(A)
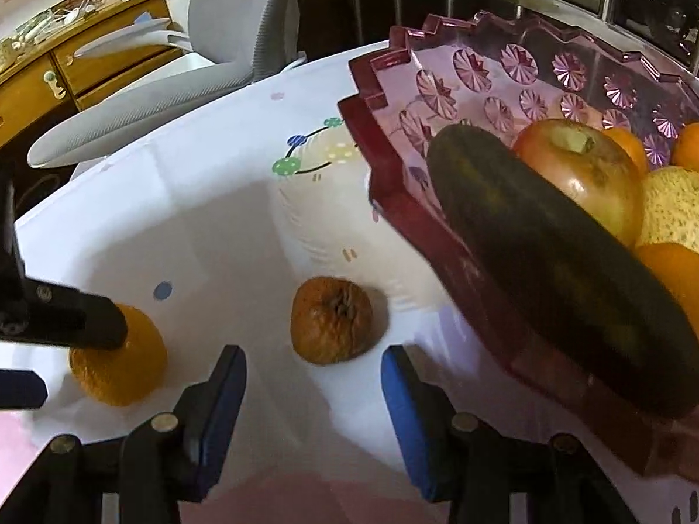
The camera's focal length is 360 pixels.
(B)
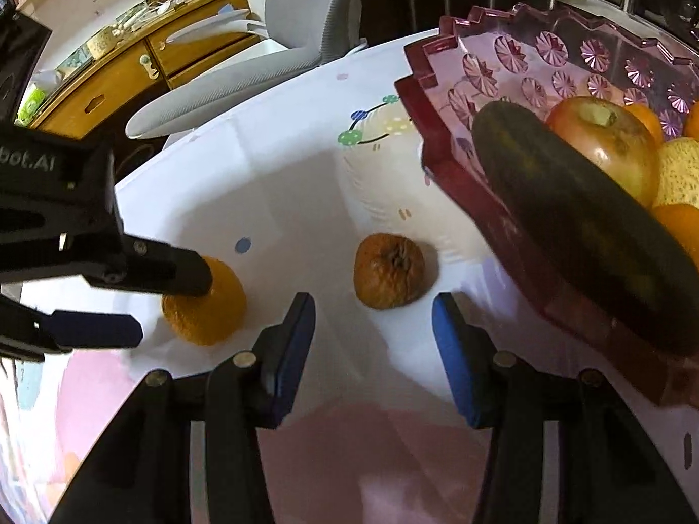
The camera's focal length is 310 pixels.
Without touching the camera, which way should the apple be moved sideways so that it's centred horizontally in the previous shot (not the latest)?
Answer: left
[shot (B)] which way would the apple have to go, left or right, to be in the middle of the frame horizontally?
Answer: left
